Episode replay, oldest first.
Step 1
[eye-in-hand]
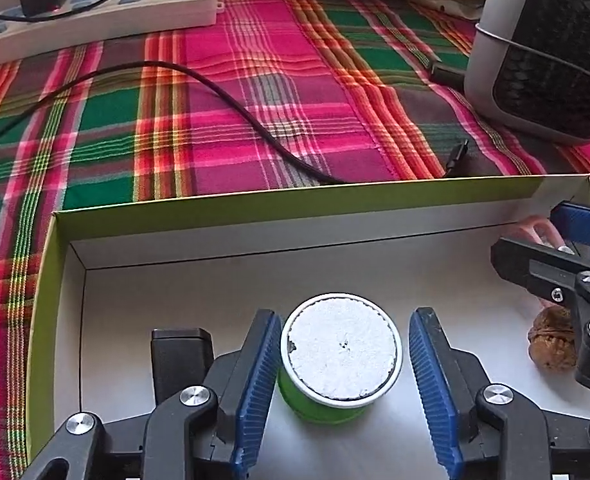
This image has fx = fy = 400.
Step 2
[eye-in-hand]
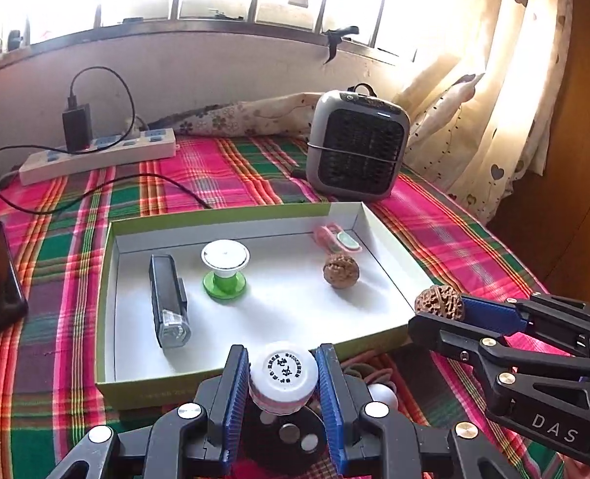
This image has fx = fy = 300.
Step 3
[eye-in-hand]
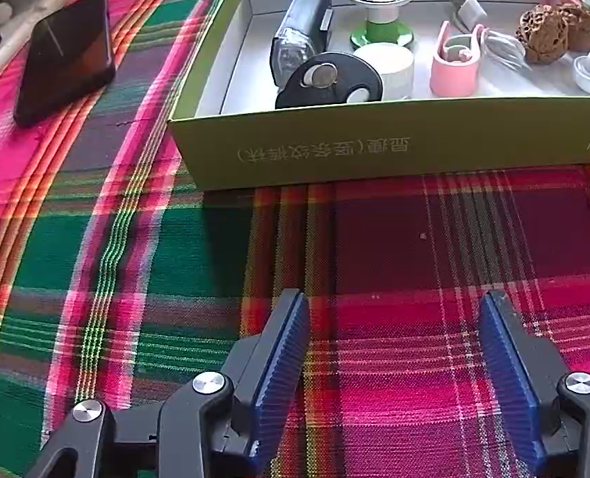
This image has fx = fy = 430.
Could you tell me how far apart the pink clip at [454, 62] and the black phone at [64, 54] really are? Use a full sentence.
Going straight from the pink clip at [454, 62] to the black phone at [64, 54] covers 25.7 cm.
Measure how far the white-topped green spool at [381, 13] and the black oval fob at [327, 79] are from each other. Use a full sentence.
The real-world distance between the white-topped green spool at [381, 13] and the black oval fob at [327, 79] is approximately 5.7 cm.
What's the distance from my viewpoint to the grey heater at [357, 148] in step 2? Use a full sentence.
From where the picture was taken, the grey heater at [357, 148] in step 2 is about 34.4 cm away.
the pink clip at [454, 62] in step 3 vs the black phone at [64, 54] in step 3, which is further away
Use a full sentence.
When the pink clip at [454, 62] in step 3 and the black phone at [64, 54] in step 3 are compared by camera distance, the farther is the black phone.
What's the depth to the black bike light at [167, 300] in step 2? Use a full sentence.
The depth of the black bike light at [167, 300] in step 2 is 17.4 cm.
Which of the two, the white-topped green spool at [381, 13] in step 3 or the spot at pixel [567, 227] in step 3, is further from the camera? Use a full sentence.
Of the white-topped green spool at [381, 13] in step 3 and the spot at pixel [567, 227] in step 3, the one sitting further away is the white-topped green spool at [381, 13] in step 3.
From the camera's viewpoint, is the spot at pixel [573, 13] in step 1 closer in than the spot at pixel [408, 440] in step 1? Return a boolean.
false
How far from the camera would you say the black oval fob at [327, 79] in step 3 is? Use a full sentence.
The camera sees the black oval fob at [327, 79] in step 3 at a depth of 16.0 cm.
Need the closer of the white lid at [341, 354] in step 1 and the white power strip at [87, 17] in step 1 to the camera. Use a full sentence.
Comparing the white lid at [341, 354] in step 1 with the white power strip at [87, 17] in step 1, the nearer to the camera is the white lid.
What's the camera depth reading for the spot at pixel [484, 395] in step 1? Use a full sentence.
The spot at pixel [484, 395] in step 1 lies at roughly 7.5 cm from the camera.
